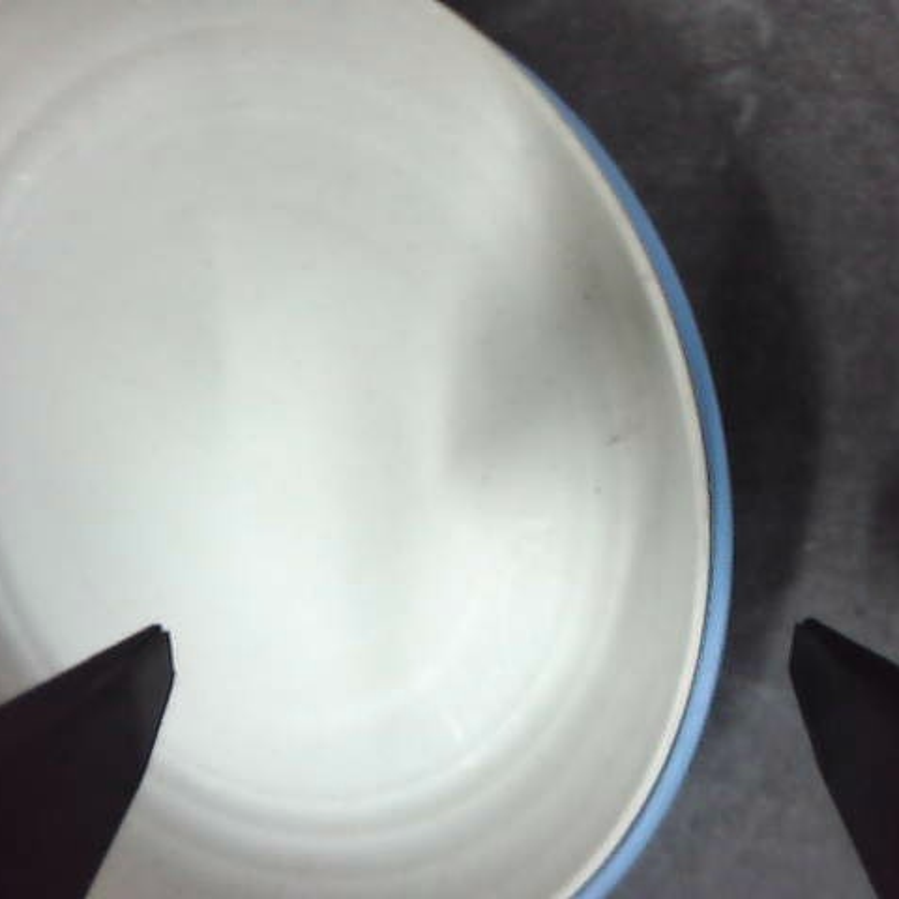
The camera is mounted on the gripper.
The gripper must shift which way to line up with the white plate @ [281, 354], left or right? Tell me briefly.
Left, no doubt.
What's the approach-axis offset to the white plate from the fingertips? Tell me briefly.
0.080 metres ahead.
Vertical misalignment, gripper frame, to the white plate: how much and which way? Tell me briefly.
Looks like 0.023 metres up.
